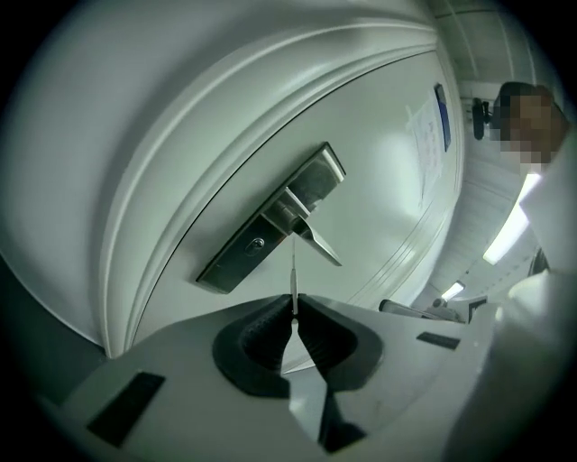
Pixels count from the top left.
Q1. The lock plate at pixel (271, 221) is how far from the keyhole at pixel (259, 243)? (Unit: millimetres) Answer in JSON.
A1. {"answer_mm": 42}

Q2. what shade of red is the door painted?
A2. It's not red, it's whitish.

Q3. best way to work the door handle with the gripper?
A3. Press down gently near the free end of the lever, then move the door slowly once the latch releases.

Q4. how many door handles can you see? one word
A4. One

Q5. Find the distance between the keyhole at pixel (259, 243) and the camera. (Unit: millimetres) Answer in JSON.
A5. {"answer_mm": 215}

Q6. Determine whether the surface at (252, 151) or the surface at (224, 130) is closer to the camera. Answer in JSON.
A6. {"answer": "surface at (224, 130)"}

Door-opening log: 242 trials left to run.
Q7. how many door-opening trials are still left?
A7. There are 242 trials left to run.

